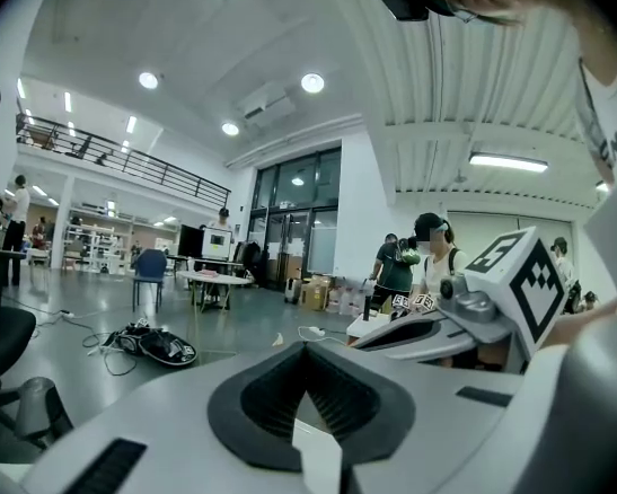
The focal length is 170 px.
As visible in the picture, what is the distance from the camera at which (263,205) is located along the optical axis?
5.651 meters

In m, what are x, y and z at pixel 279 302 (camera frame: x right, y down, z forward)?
(-0.622, 1.191, 3.453)

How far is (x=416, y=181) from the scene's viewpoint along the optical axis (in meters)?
2.792

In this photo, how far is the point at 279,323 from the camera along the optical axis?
219.0cm

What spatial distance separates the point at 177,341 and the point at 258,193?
5665mm

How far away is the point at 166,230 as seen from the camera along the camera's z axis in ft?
16.858

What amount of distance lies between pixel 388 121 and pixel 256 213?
15.759 feet

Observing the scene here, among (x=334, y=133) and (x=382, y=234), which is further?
(x=334, y=133)

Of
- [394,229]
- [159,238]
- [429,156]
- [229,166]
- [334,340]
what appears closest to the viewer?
[334,340]

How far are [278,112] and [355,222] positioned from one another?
3.724 m

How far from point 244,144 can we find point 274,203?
2818 mm

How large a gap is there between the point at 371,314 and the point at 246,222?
5.317 meters

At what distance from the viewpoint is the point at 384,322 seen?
3.544ft

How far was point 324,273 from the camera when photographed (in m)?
4.266

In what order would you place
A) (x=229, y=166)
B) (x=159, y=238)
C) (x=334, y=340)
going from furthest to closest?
(x=229, y=166) > (x=159, y=238) > (x=334, y=340)

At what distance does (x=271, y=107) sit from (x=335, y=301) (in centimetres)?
515.3

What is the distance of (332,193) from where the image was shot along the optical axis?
453.0cm

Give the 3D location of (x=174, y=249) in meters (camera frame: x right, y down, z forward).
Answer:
(-3.294, 0.029, 3.496)

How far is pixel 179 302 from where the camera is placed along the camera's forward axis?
7.293 ft

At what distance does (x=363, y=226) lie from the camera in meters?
3.664

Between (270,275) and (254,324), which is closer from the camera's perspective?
(254,324)

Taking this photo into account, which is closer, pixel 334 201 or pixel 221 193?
pixel 334 201

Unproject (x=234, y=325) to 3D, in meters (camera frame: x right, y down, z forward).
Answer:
(-0.905, 0.952, 1.828)
